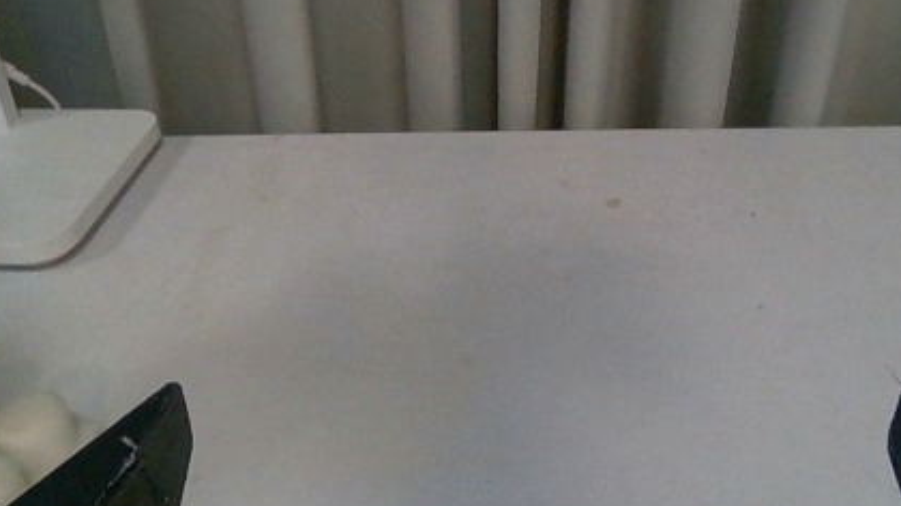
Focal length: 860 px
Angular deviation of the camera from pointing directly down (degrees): 57
